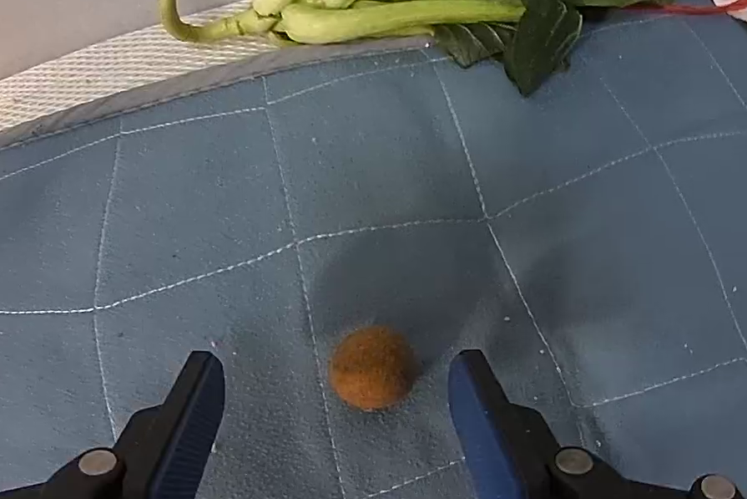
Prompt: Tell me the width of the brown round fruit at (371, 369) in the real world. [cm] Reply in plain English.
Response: The brown round fruit at (371, 369): about 2.1 cm.

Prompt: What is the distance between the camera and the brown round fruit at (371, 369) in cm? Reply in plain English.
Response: Roughly 12.0 cm from the viewpoint.

